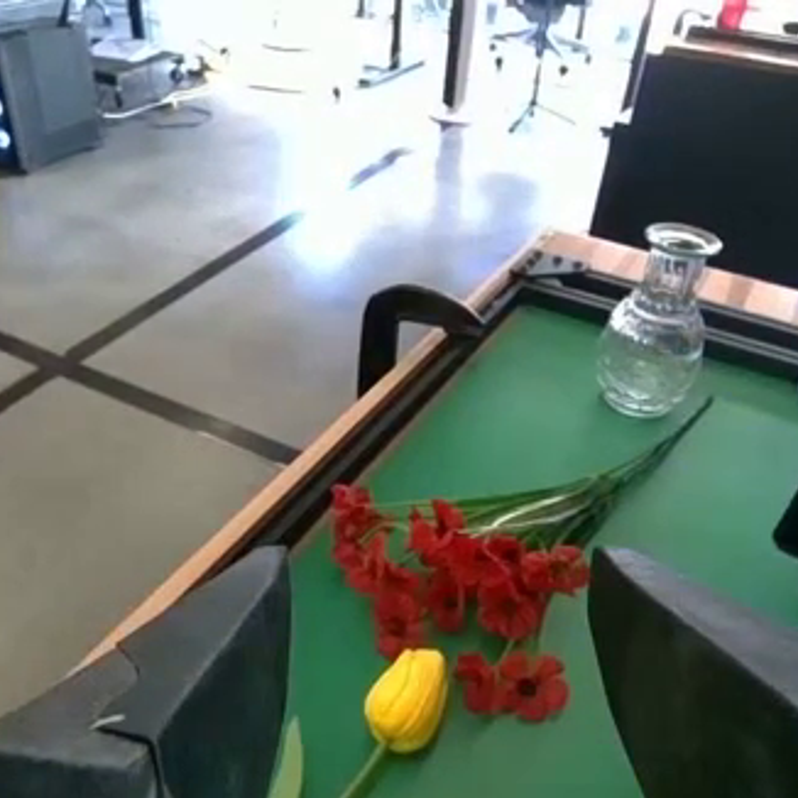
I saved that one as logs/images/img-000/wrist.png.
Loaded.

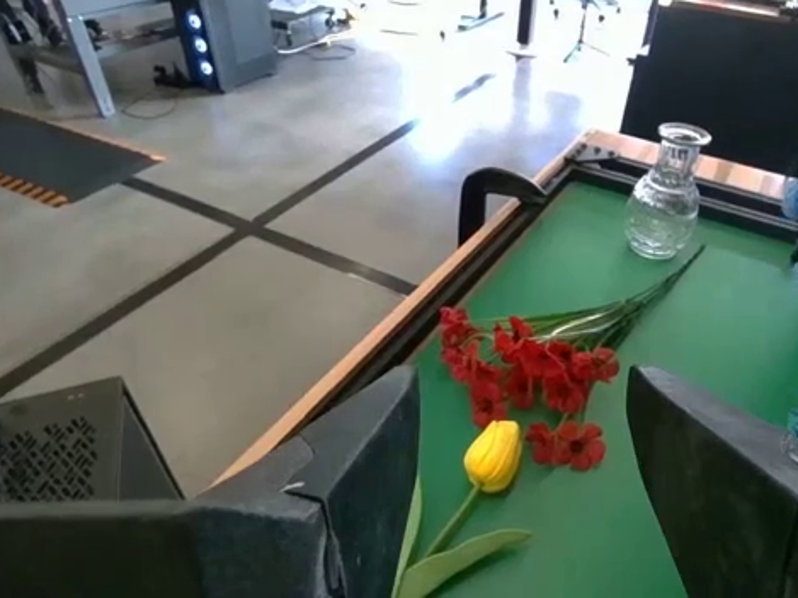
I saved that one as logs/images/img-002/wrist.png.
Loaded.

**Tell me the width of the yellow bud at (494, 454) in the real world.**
Best guess: 4.0 centimeters.

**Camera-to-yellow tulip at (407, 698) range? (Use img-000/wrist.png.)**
Somewhere near 37.0 centimeters.

